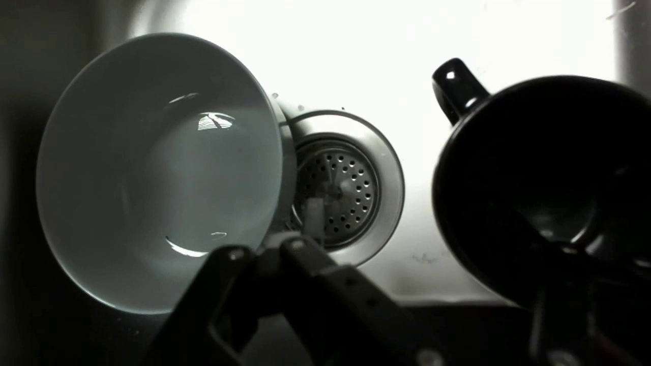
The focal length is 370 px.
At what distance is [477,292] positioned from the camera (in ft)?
0.808

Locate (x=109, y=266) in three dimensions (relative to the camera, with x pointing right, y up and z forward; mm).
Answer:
(-153, -58, 261)

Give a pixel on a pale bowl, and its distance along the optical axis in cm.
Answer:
[163, 168], 31.1 cm

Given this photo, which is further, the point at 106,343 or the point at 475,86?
the point at 106,343

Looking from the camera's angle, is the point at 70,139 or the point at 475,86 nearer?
the point at 475,86

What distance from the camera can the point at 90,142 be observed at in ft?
0.914

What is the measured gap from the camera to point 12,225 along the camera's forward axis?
0.840ft

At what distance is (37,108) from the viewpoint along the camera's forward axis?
0.908 ft

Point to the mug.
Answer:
[529,153]

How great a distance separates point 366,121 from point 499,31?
0.345 feet

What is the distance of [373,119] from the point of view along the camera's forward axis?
0.271 m

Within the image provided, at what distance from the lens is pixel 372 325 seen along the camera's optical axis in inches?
3.07

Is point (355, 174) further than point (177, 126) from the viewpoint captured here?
No

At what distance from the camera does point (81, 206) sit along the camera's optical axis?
0.270 m

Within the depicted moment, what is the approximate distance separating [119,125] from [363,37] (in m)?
0.200

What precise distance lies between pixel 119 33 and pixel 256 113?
0.152 m

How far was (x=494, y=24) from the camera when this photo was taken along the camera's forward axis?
0.249 meters

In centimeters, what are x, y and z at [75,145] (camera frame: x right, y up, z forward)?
(-18.3, 2.8, 26.9)

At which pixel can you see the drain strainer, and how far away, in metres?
(346, 188), 0.275 metres

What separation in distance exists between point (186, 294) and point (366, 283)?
46mm
